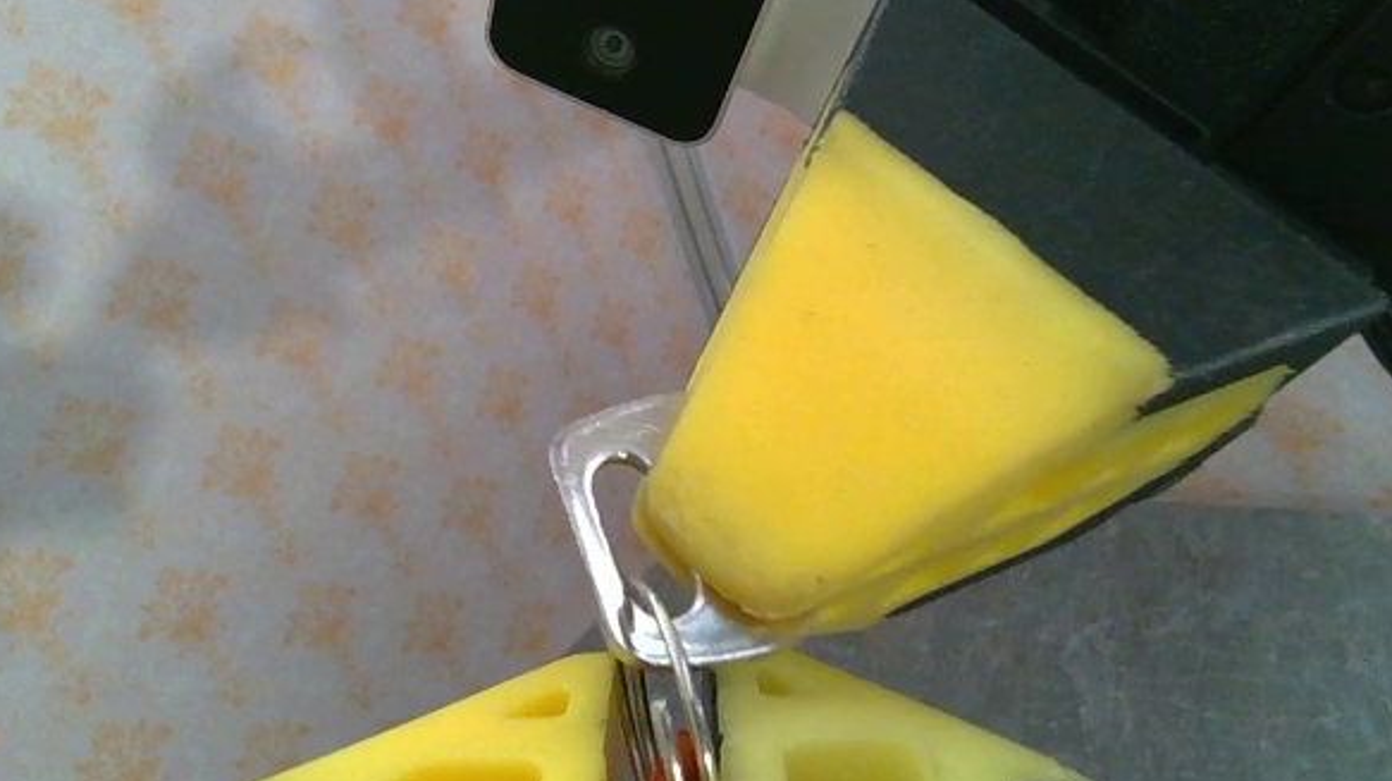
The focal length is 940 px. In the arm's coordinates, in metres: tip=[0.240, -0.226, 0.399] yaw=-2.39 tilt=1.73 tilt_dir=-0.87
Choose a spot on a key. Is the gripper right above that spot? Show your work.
Key: at (600, 474)
Spot straight below the gripper: (676, 686)
Gap right in the image ≈ 0.002 m
Gap up in the image ≈ -0.003 m
Image right, in the arm's axes = (cos(yaw), sin(yaw)) = (cos(-2.39), sin(-2.39)) = (-0.731, -0.683)
Image up, in the arm's axes = (-sin(yaw), cos(yaw)) = (0.683, -0.731)
Move = gap right × image right + gap up × image up = 0.002 × (-0.731, -0.683) + (-0.003) × (0.683, -0.731) = (-0.004, 0.001) m
New position = tip + move = (0.240, -0.226) + (-0.004, 0.001) = (0.236, -0.225) m
Length of the move = √((-0.004)² + 0.001²) = 0.004 m
Lined up (within 0.02 m)? 0.004 < 0.02, so yes
